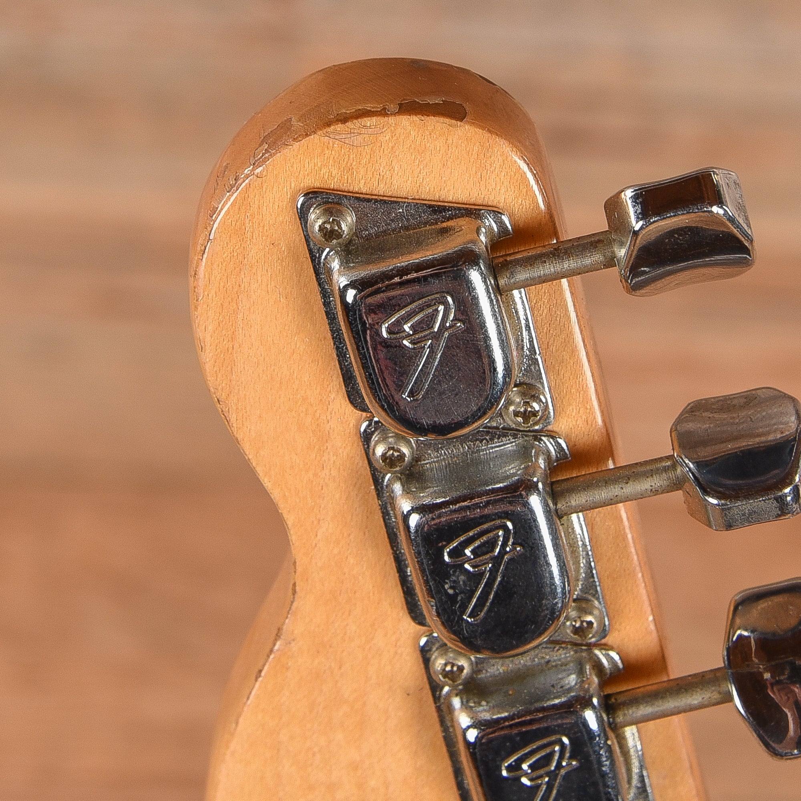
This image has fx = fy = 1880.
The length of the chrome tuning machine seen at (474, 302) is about 4cm.
